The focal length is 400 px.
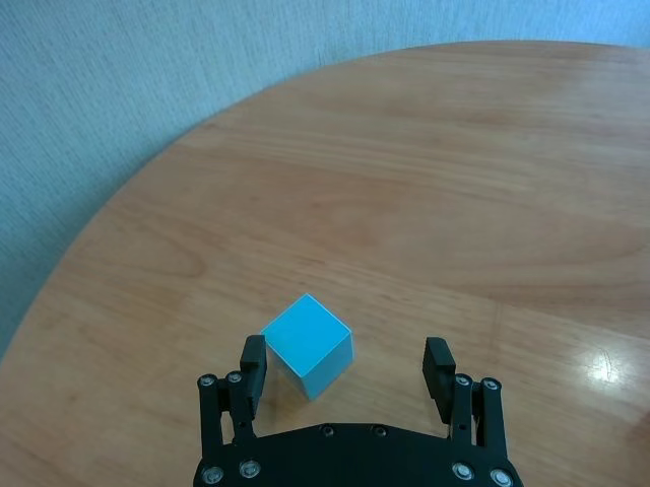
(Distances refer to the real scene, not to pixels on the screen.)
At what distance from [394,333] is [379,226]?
0.075 meters

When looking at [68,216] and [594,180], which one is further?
[68,216]

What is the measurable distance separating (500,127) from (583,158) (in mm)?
62

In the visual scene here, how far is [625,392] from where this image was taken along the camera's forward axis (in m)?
0.175

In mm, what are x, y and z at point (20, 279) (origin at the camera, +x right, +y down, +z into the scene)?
(-254, 27, 335)

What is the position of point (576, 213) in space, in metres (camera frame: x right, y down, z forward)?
(0.157, -0.021, 0.242)

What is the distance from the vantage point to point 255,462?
0.100 metres

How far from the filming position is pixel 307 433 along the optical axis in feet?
0.353

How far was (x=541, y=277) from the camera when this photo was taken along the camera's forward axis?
21.7 centimetres

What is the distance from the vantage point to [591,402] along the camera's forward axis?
6.86 inches

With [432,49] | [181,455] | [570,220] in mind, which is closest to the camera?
[181,455]

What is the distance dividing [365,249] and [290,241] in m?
0.047

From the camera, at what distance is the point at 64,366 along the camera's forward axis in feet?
0.708

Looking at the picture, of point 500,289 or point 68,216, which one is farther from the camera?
point 68,216

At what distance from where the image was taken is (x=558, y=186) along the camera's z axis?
0.258 metres

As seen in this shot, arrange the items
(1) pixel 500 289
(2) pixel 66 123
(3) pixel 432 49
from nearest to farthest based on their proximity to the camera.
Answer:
1. (1) pixel 500 289
2. (2) pixel 66 123
3. (3) pixel 432 49

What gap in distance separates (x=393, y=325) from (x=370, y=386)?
35mm

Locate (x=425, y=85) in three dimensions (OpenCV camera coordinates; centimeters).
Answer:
(9.3, -14.4, 35.3)

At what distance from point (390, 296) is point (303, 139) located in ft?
0.535

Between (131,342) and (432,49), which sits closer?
(131,342)

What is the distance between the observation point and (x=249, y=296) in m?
0.231

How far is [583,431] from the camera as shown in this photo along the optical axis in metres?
0.167

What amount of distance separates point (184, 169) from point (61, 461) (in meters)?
0.208
